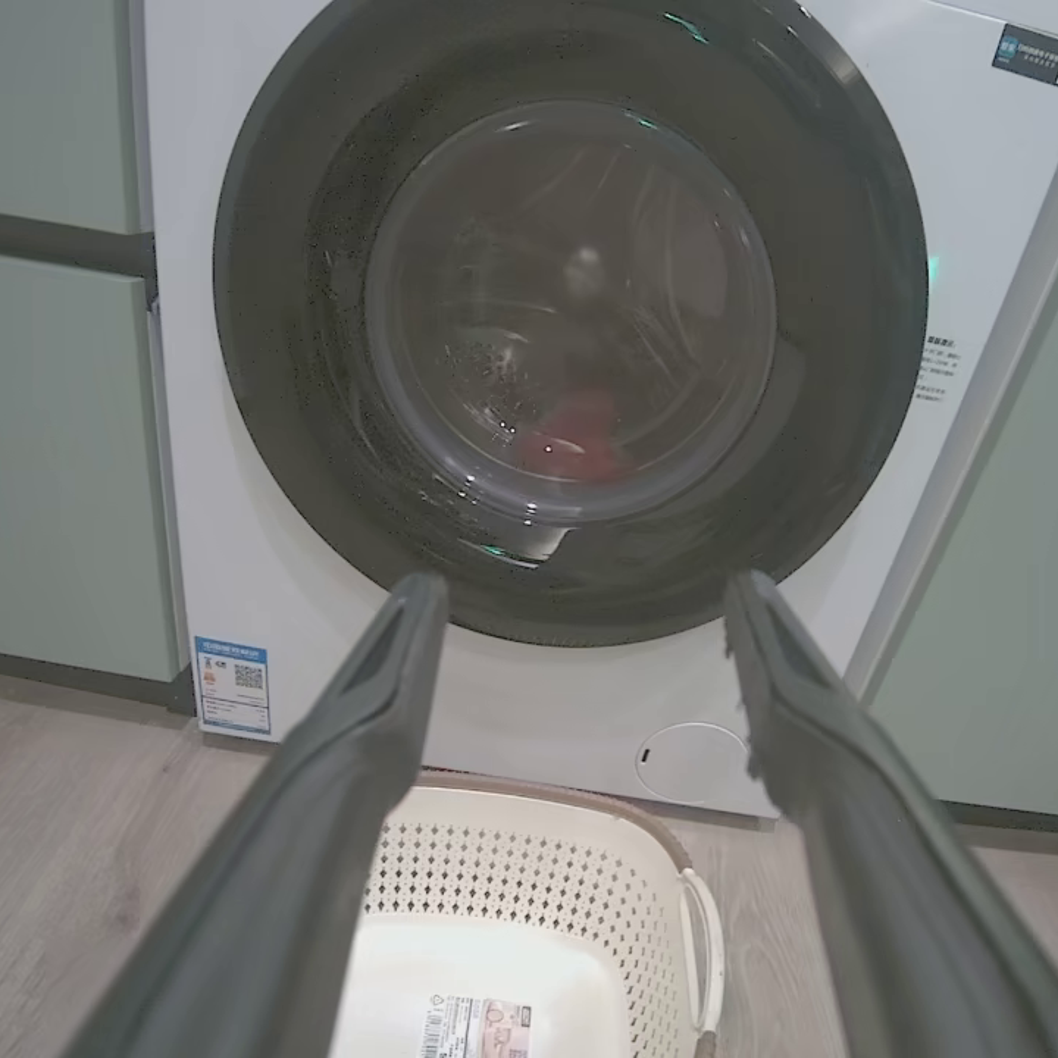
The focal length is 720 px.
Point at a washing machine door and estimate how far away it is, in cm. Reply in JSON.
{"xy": [301, 296], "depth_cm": 50.6}
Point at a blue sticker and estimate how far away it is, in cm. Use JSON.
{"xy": [231, 686], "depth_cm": 69.0}
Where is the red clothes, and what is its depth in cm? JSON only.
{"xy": [581, 432], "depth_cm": 59.2}
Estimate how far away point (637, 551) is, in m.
0.582
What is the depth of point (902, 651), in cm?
65.7
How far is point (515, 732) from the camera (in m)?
0.705
